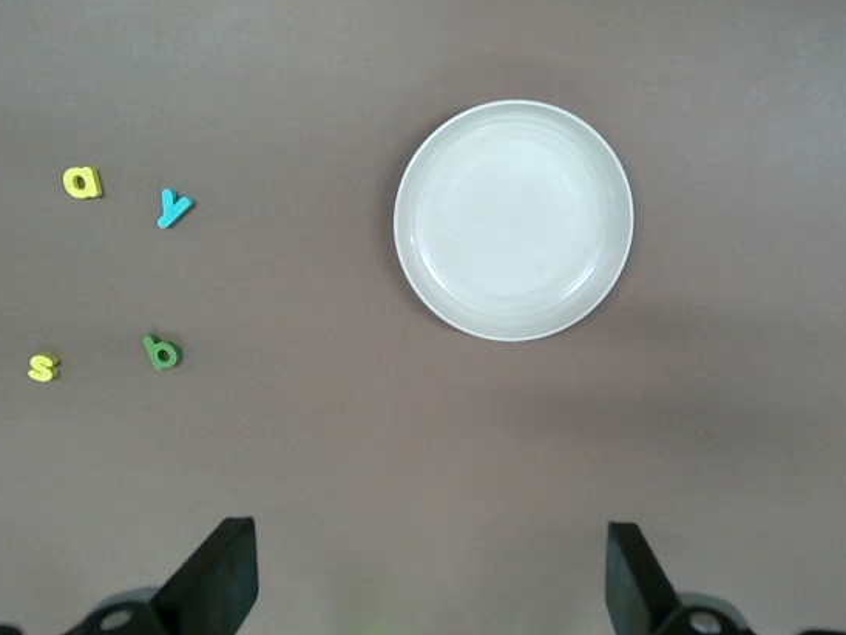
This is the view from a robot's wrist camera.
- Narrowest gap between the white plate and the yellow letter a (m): 0.24 meters
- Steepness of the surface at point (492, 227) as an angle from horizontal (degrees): 1°
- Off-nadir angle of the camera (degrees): 16°
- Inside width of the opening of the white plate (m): 0.19 meters
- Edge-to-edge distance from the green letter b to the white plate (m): 0.22 meters
